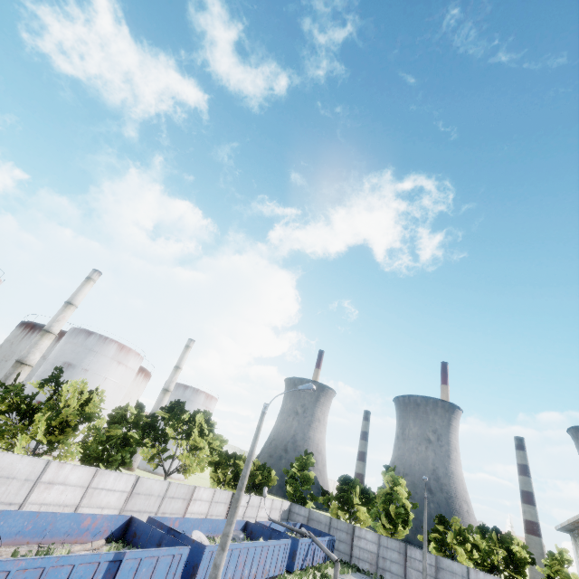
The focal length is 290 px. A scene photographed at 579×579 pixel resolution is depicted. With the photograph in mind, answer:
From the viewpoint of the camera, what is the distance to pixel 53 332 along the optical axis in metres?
41.4

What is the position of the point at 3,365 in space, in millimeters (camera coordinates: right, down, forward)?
(-73871, 19489, 74688)

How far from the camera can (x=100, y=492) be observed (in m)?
17.0

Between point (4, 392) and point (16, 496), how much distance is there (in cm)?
591

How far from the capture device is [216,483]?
30.7m

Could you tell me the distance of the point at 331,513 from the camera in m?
40.3

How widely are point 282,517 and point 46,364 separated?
137 feet

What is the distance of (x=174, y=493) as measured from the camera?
845 inches

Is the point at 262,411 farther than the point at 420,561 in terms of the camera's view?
No

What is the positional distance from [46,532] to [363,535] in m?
34.1

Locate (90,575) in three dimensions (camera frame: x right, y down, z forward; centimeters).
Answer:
(-684, 982, 993)

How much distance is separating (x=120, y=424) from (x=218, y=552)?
15.9 metres

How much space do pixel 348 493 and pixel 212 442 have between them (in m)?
23.1

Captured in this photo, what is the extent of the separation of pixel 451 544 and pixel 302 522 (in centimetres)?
1757

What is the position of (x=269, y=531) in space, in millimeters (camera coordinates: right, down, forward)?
(-1684, 20023, 23953)

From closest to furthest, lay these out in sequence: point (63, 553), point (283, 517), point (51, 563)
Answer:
point (51, 563) → point (63, 553) → point (283, 517)

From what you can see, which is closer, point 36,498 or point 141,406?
point 36,498

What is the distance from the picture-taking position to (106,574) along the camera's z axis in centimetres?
1041

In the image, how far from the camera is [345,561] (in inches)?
1278

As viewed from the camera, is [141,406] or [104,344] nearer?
[141,406]

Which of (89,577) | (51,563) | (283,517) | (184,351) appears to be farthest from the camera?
(184,351)

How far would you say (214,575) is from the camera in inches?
444

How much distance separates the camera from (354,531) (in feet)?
112
